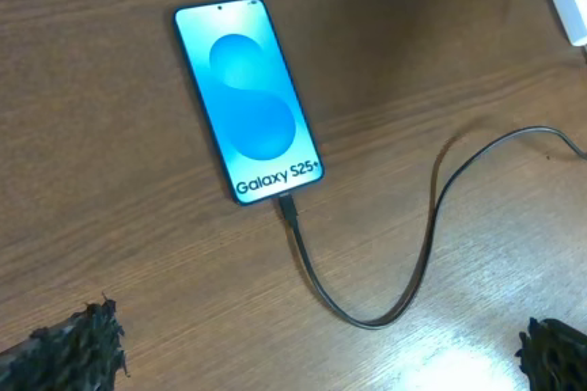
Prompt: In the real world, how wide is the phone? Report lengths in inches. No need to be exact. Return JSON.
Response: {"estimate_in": 3}

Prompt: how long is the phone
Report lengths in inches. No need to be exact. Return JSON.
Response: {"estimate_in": 6}

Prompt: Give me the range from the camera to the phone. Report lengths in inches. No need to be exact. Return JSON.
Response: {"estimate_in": 13}

